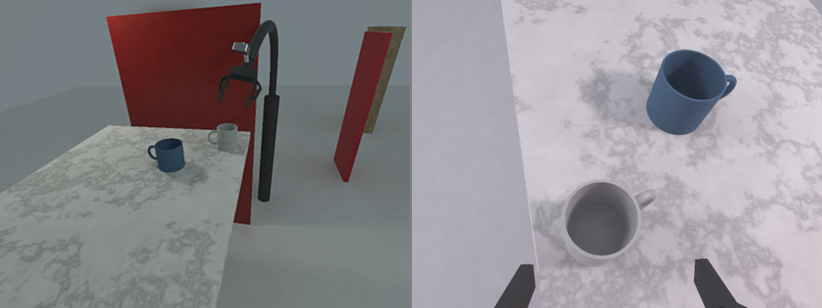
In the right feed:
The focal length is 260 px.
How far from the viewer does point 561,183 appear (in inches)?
13.15

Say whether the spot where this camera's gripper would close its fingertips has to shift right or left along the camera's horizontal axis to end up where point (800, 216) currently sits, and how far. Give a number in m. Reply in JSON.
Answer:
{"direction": "right", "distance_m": 0.256}

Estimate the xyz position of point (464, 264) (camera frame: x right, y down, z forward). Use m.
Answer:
(-0.545, 0.396, 0.934)

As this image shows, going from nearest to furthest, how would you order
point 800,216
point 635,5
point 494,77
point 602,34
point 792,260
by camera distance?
point 792,260 → point 800,216 → point 602,34 → point 635,5 → point 494,77

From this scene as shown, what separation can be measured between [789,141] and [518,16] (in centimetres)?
50.7

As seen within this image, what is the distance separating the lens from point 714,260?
0.318m

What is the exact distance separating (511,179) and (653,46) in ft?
2.823

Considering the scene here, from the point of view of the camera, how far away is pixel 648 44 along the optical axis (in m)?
0.478

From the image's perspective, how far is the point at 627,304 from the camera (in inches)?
11.13

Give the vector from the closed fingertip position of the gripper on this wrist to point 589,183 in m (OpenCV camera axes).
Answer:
(-0.025, -0.044, 0.094)

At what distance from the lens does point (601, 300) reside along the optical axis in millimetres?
281

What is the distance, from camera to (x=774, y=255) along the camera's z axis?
331mm

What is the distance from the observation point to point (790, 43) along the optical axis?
0.543m

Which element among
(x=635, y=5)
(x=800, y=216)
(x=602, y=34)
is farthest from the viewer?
(x=635, y=5)

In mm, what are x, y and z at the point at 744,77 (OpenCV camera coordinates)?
(231, -138, 474)

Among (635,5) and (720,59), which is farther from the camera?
(635,5)

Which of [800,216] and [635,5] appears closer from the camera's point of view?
[800,216]

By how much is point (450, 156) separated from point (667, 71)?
1.070 metres

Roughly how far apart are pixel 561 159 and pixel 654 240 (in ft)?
0.516

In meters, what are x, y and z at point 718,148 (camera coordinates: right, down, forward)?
(0.154, -0.008, 0.394)

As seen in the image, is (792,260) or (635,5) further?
(635,5)

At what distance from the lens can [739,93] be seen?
0.455m

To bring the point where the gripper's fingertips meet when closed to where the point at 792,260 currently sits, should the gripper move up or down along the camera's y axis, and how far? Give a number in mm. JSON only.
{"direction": "down", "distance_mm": 63}

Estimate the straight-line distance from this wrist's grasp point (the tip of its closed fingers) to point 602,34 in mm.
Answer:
425

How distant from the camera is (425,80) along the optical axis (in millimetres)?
1259

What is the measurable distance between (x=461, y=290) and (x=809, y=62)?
1.190 meters

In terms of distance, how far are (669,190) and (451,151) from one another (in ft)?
3.584
